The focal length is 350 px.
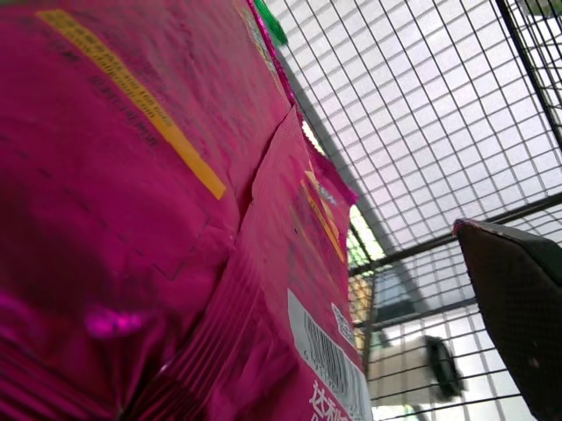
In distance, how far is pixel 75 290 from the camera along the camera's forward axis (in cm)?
6.2

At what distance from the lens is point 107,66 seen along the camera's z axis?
0.082 m

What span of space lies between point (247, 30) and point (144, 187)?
0.393ft

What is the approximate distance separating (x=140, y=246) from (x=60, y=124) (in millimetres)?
29

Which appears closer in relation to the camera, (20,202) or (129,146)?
(20,202)

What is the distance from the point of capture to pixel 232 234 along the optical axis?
0.326 feet

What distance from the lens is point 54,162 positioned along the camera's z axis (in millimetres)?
65

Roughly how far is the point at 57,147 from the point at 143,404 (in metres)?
0.054

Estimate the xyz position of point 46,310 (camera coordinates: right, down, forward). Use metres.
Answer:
(-0.039, 0.017, 0.058)

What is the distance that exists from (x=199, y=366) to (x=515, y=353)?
0.068 m

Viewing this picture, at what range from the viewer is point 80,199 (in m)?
0.066

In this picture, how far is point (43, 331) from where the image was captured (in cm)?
5.7

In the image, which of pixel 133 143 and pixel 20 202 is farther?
pixel 133 143

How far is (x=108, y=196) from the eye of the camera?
0.071m

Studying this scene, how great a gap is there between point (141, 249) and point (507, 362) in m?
0.082

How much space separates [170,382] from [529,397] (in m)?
0.073

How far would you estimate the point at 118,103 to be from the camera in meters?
0.081

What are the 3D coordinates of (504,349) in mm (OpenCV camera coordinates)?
(48, 30, 72)

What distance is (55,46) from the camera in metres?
0.073

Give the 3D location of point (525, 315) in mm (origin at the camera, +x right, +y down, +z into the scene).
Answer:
(48, 20, 65)
